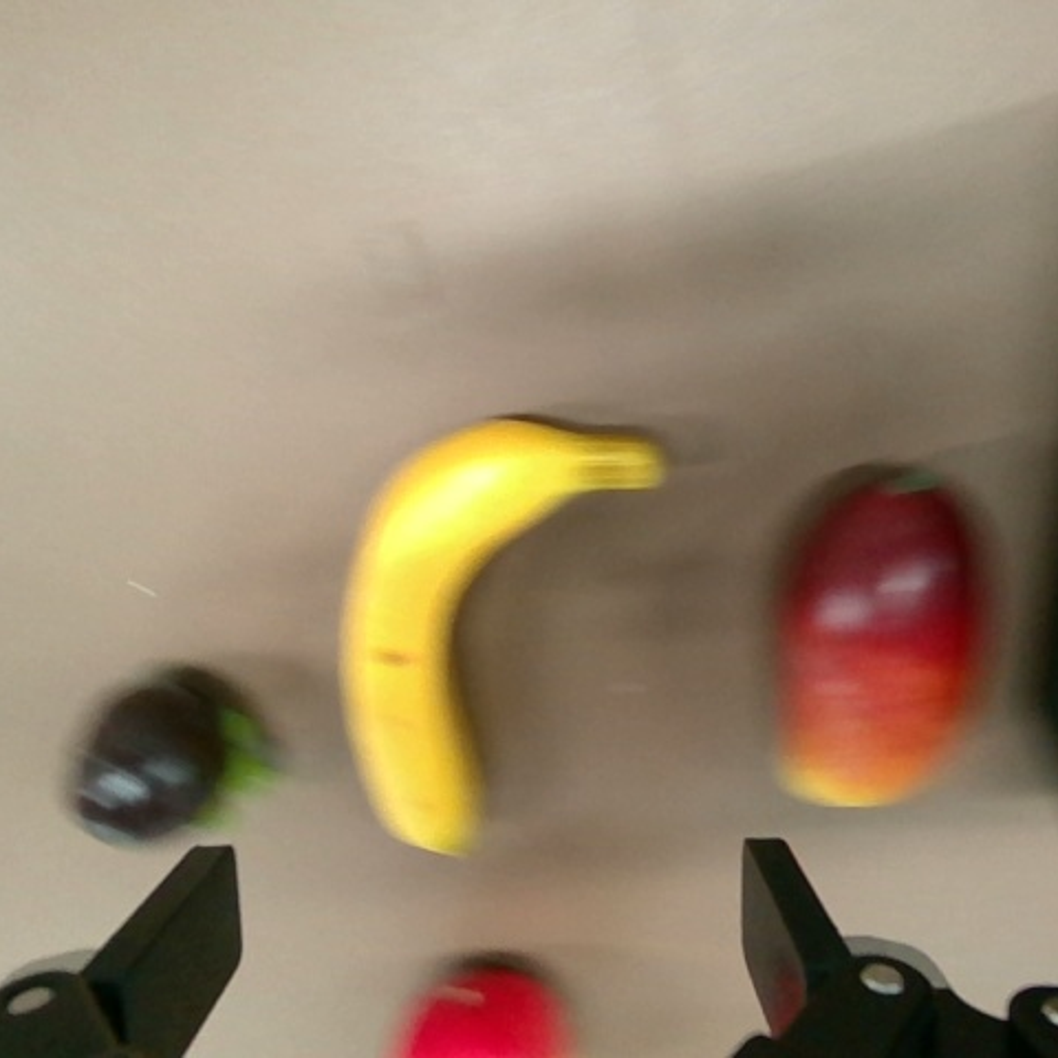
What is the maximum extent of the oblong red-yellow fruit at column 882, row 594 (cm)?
10.8 cm

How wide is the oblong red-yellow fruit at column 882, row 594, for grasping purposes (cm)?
5.9 cm

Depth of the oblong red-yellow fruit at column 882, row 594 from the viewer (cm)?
24.7 cm

